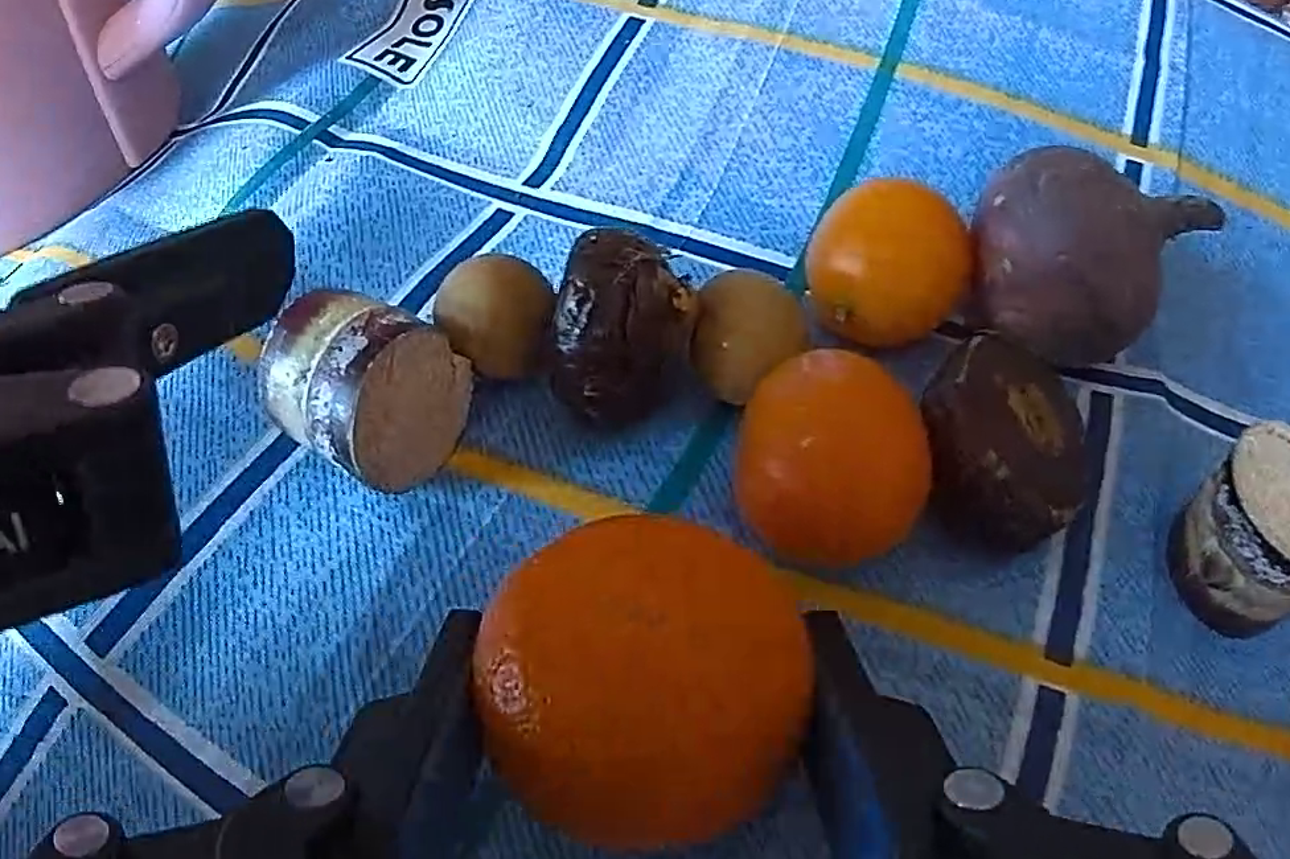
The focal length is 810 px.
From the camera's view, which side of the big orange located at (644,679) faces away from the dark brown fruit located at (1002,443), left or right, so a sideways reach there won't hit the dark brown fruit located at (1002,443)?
Left.

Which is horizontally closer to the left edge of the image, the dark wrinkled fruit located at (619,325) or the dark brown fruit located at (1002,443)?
The dark wrinkled fruit.

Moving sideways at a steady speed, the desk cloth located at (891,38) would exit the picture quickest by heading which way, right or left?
Right.

